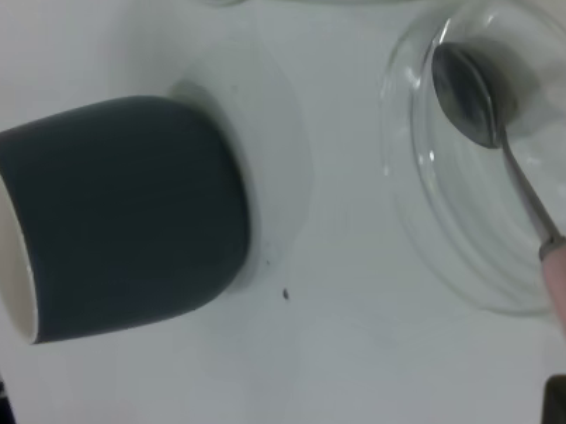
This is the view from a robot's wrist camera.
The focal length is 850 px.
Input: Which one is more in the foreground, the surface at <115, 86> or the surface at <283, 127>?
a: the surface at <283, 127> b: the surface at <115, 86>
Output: a
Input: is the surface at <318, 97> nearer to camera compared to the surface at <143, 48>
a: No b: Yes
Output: b
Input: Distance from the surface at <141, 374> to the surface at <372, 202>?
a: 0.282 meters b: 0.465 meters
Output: a
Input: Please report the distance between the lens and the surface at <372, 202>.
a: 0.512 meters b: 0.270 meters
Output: b
